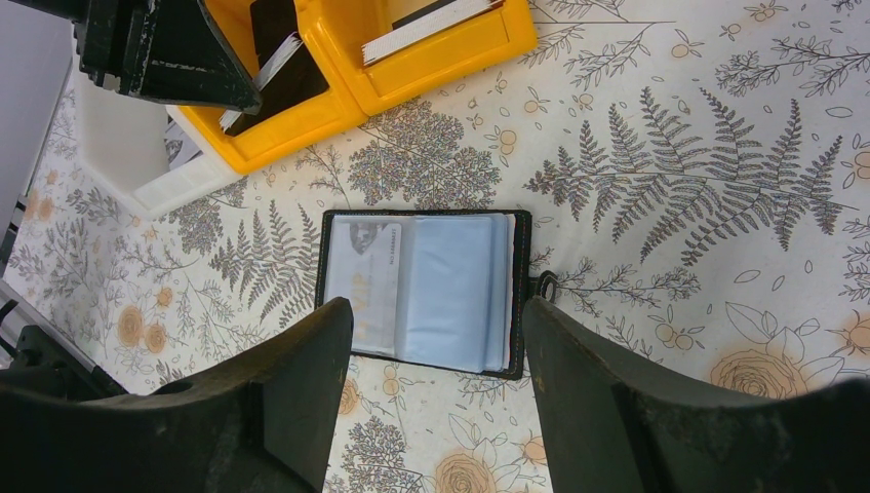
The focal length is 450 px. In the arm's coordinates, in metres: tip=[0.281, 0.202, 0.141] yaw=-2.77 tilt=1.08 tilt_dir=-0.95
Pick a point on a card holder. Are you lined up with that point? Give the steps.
Card holder: at (520, 218)
Going straight down, the gripper lands at: (532, 310)
Error right in the image: about -0.004 m
Error up in the image: about 0.055 m
Image right, in the arm's axes = (cos(yaw), sin(yaw)) = (cos(-2.77), sin(-2.77)) = (-0.932, -0.363)
Image up, in the arm's axes = (-sin(yaw), cos(yaw)) = (0.363, -0.932)
Move = error right * image right + error up * image up = -0.004 * (-0.932, -0.363) + 0.055 * (0.363, -0.932) = (0.024, -0.050) m
Target = tip + move = (0.281, 0.202) + (0.024, -0.050) = (0.305, 0.152) m
Length of the move = sqrt(0.024^2 + (-0.050)^2) = 0.055 m
Lined up (within 0.02 m)? 0.055 >= 0.02, so no
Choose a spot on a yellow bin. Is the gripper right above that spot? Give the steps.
Yellow bin: at (340, 23)
Going straight down, the gripper lands at: (532, 310)
Error right in the image: about -0.099 m
Error up in the image: about 0.179 m
Image right, in the arm's axes = (cos(yaw), sin(yaw)) = (cos(-2.77), sin(-2.77)) = (-0.932, -0.363)
Image up, in the arm's axes = (-sin(yaw), cos(yaw)) = (0.363, -0.932)
Move = error right * image right + error up * image up = -0.099 * (-0.932, -0.363) + 0.179 * (0.363, -0.932) = (0.157, -0.131) m
Target = tip + move = (0.281, 0.202) + (0.157, -0.131) = (0.438, 0.071) m
Length of the move = sqrt(0.157^2 + (-0.131)^2) = 0.204 m
Lined up (within 0.02 m)? 0.204 >= 0.02, so no
